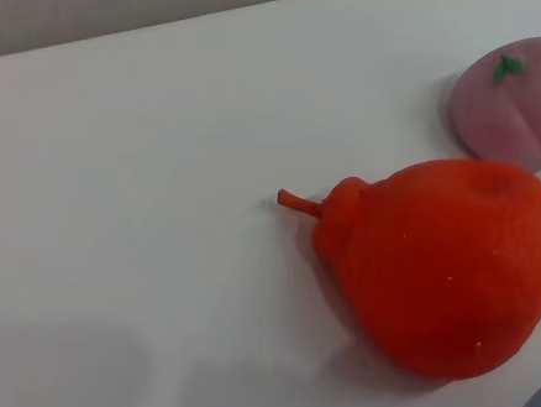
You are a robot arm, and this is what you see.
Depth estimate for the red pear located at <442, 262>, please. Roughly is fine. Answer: I'd say 0.24 m.
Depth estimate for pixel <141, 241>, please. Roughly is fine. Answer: I'd say 0.28 m.
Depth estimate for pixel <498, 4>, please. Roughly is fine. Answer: I'd say 0.44 m.
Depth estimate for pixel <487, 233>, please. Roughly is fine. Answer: I'd say 0.25 m.
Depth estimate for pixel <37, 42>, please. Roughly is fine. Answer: I'd say 0.34 m.
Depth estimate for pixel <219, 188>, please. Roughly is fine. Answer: I'd say 0.31 m.
